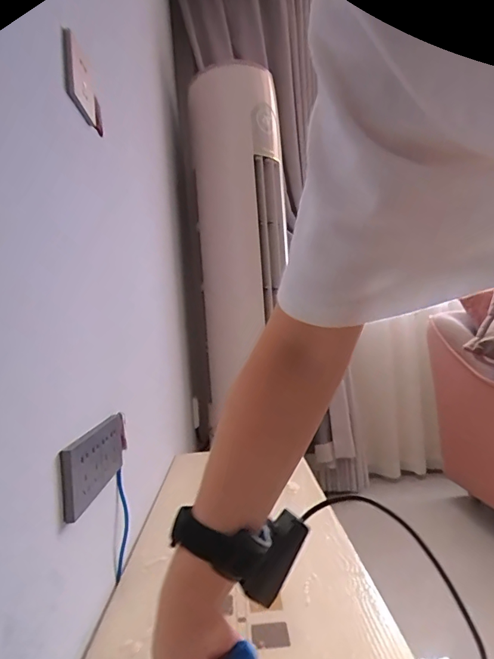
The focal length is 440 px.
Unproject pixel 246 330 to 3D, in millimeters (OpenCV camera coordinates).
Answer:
(-1, 3, 1698)

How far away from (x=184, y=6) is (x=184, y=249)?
43.64 inches

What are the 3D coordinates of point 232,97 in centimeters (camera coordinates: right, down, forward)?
(-5.6, -93.0, 178.5)

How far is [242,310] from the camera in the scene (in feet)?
5.547

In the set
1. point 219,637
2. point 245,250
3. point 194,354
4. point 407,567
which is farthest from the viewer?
point 194,354

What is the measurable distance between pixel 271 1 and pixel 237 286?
1.348 metres

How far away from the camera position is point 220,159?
5.347 ft

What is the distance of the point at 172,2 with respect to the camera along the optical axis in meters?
2.051

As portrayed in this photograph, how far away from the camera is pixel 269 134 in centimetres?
173.6

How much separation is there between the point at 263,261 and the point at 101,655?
138.5 centimetres

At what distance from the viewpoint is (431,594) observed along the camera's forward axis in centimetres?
121.6

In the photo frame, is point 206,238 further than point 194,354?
No

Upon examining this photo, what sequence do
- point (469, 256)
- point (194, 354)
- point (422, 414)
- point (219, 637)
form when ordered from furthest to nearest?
point (422, 414), point (194, 354), point (219, 637), point (469, 256)

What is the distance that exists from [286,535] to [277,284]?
142.1cm

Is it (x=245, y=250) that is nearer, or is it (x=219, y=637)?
(x=219, y=637)

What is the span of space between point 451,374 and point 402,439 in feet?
1.332

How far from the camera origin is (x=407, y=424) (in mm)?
2262

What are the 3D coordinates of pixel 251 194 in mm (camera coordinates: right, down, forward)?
(17, -503, 1655)

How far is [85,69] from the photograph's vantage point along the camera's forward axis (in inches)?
24.04

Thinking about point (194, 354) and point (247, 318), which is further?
point (194, 354)

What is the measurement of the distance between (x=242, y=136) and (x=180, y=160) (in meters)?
0.605

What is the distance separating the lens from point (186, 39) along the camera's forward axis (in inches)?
82.56

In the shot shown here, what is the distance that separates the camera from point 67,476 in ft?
1.520
